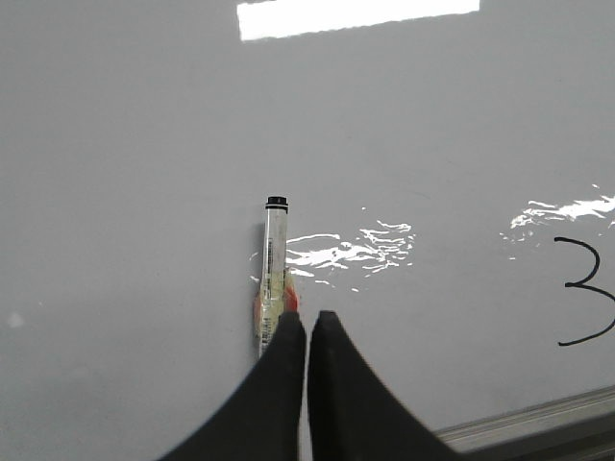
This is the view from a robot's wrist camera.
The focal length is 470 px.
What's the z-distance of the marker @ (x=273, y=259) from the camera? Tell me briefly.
About 32.7 centimetres.

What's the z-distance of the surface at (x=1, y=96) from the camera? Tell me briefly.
About 33.0 centimetres.

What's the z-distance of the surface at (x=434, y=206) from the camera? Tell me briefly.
About 36.1 centimetres.

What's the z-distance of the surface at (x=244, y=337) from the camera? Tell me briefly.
About 32.5 centimetres.

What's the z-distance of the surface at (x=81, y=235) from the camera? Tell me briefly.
About 32.2 centimetres.

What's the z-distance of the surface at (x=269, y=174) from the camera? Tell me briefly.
About 34.7 centimetres.

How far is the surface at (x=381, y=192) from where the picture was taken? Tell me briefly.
Depth: 35.7 centimetres.

